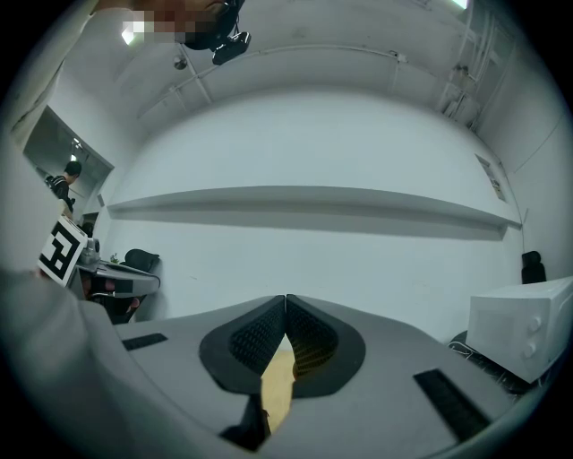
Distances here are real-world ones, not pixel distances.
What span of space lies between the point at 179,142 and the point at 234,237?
4.286ft

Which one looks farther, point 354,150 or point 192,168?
point 192,168

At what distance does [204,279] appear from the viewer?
2.235 ft

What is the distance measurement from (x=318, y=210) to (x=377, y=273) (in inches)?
17.51

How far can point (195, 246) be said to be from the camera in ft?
2.50

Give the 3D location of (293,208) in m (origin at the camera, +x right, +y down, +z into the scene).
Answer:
(0.037, -0.108, 0.748)

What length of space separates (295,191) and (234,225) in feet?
1.34

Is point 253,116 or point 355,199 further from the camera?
point 253,116

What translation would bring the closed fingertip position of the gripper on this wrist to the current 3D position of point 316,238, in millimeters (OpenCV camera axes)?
(158, -2, 566)

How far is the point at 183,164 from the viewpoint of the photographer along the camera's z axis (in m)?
0.85

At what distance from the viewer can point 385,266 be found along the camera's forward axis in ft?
1.87

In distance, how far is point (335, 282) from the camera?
1.920 ft

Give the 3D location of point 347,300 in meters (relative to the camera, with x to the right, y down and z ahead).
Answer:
(0.282, 0.335, 0.548)

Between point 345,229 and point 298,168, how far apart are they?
1.282ft

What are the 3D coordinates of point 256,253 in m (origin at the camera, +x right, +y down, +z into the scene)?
(-0.156, 0.132, 0.689)

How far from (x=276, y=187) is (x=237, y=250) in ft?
1.28

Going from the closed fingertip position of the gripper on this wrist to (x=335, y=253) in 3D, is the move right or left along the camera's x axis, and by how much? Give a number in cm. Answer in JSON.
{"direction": "right", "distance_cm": 24.5}

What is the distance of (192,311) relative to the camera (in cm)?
62.2

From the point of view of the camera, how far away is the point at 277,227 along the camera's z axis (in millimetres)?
723

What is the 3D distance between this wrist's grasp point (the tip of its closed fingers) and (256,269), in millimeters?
594

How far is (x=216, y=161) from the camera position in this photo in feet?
2.54

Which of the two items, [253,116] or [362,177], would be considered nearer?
[362,177]

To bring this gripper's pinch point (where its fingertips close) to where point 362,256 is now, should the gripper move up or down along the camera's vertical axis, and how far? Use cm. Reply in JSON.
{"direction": "down", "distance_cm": 8.9}

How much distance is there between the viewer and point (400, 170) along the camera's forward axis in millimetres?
569

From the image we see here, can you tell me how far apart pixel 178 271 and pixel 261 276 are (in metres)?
0.59

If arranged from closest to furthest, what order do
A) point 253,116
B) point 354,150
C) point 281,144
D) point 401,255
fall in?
1. point 401,255
2. point 354,150
3. point 281,144
4. point 253,116

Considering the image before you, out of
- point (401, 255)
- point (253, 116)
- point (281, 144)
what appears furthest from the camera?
point (253, 116)
